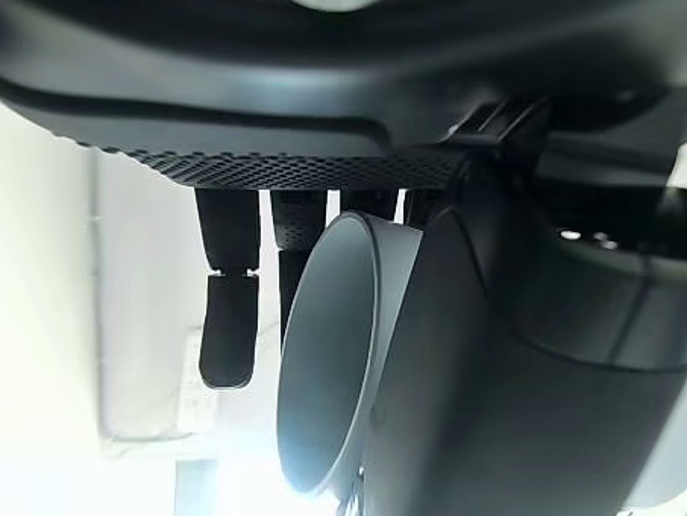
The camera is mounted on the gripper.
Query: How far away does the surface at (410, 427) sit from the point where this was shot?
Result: 2.8 inches, roughly.
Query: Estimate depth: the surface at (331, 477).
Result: Depth: 4.1 inches.
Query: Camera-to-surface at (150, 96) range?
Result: Somewhere near 2.2 inches.
